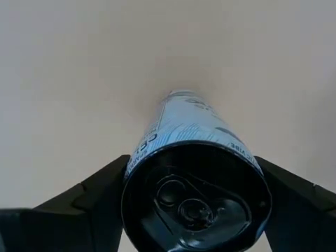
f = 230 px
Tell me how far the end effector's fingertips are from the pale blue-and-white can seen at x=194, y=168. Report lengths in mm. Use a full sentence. The pale blue-and-white can seen at x=194, y=168 lies roughly 29 millimeters from the fingertips.
